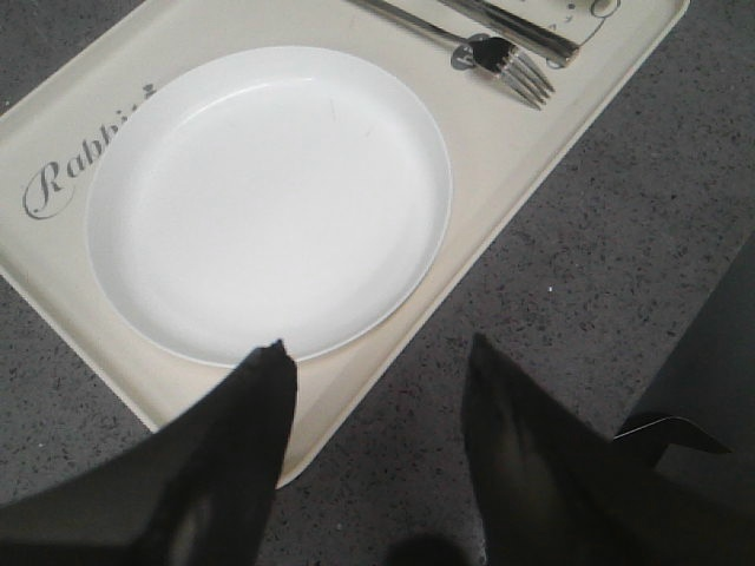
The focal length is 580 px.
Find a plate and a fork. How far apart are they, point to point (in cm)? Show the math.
Plate: at (268, 205), depth ≈ 30.7 cm
Fork: at (497, 56), depth ≈ 32.8 cm
Difference in the image plane ≈ 15.2 cm
Depth difference = 32.8 − 30.7 = 2.1 cm
Distance = √(difference in the image plane² + depth difference²) = √(15.2² + 2.1²) = 15.3 cm
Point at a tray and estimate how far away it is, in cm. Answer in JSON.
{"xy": [504, 144], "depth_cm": 31.3}
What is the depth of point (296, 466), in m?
0.247
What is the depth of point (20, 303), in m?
0.298
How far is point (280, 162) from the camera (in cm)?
31.8
